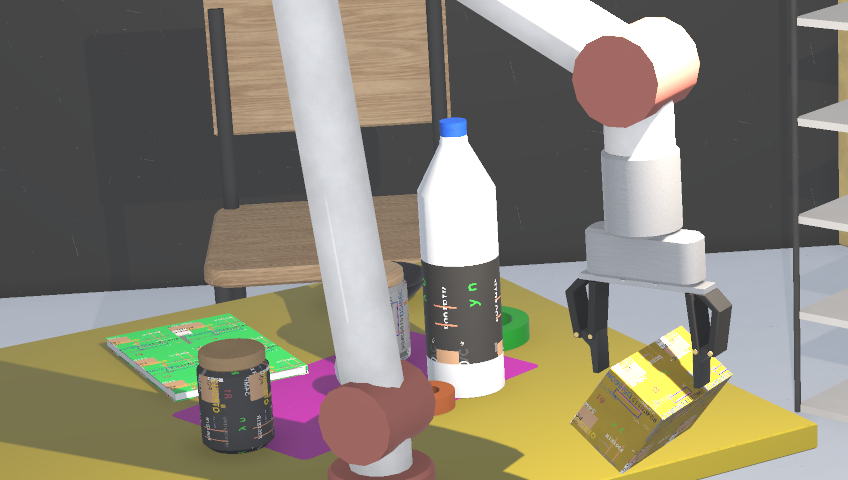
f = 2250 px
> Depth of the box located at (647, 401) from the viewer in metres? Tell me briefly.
Looks like 2.01 metres.
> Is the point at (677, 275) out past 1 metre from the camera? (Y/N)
Y
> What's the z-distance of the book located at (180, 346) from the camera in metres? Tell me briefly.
Roughly 2.74 metres.
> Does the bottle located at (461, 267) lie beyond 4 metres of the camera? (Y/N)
N
